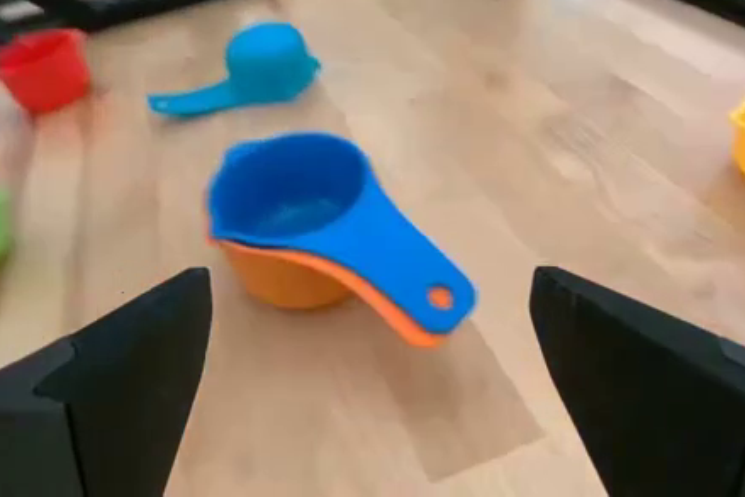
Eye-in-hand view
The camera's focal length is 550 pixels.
Prompt: Should the hand be moved left or right to match up with the light blue cup at (x=274, y=67)?
Response: Left

Prompt: What's the distance to the light blue cup at (x=274, y=67) from the camera position, in mm?
Response: 415 mm

Prompt: To get my fingers lined up with the red cup at (x=39, y=65), which way and how far do I move sideways, in mm?
Response: Left 240 mm

Prompt: Along the approach direction, how far must the gripper still advance to reach the red cup at (x=39, y=65), in mm?
Response: 364 mm

